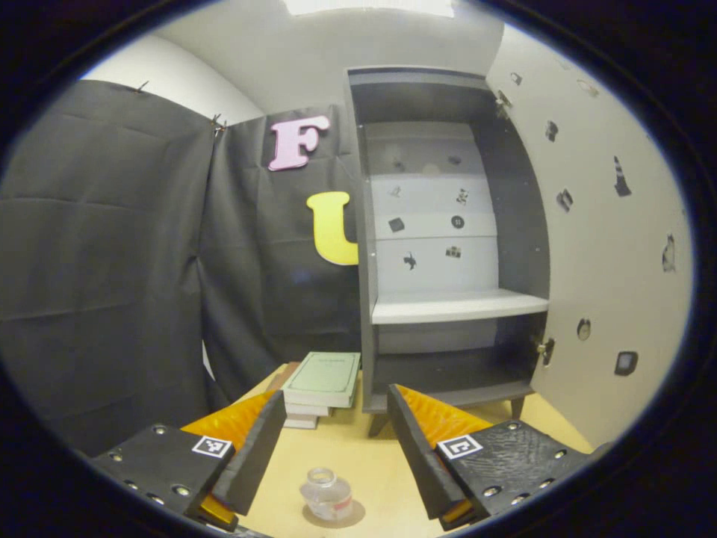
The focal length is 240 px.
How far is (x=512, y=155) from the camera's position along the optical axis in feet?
1.393

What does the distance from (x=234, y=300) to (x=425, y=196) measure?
33.84 inches

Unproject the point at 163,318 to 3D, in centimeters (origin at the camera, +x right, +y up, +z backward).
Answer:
(-72.0, -21.1, -65.0)

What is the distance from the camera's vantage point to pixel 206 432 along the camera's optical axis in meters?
0.069

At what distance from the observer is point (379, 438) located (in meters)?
0.434

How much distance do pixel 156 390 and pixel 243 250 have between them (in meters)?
0.754

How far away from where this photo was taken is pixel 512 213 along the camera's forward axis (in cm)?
50.9

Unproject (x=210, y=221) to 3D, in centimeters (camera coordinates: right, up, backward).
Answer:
(-64.7, 24.3, -89.2)

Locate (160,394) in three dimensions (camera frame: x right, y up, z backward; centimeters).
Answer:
(-72.1, -54.1, -53.6)

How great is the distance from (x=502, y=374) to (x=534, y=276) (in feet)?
0.871

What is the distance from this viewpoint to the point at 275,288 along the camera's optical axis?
89.4cm

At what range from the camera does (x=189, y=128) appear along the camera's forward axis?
768 mm

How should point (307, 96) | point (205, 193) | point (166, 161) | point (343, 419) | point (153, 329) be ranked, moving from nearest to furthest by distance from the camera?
point (343, 419) < point (153, 329) < point (166, 161) < point (205, 193) < point (307, 96)

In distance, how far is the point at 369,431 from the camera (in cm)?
46.8

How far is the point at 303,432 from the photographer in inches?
17.92

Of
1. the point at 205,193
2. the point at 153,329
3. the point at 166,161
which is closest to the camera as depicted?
the point at 153,329

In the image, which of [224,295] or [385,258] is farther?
[224,295]

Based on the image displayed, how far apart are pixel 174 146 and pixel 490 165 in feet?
4.148

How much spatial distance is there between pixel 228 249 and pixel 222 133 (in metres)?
0.785

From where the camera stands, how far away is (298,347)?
89.1 cm

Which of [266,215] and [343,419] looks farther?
[266,215]

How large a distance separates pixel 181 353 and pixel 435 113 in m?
1.340

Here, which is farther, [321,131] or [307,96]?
[307,96]
